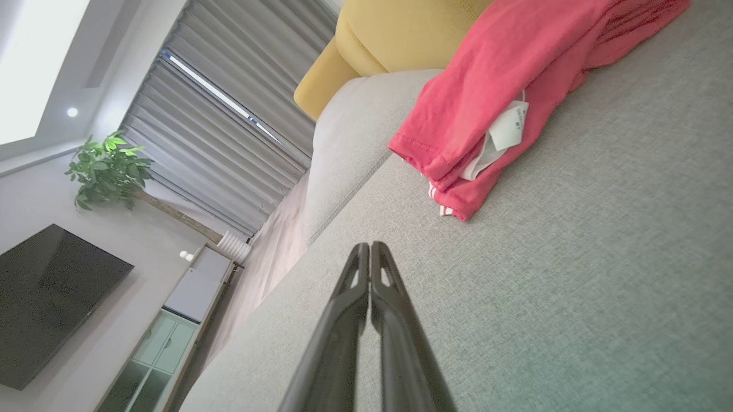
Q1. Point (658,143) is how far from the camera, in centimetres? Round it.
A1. It's roughly 14 centimetres from the lens.

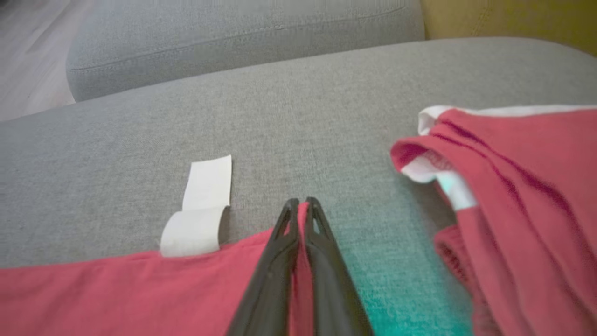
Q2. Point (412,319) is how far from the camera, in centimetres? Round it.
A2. It's roughly 9 centimetres from the lens.

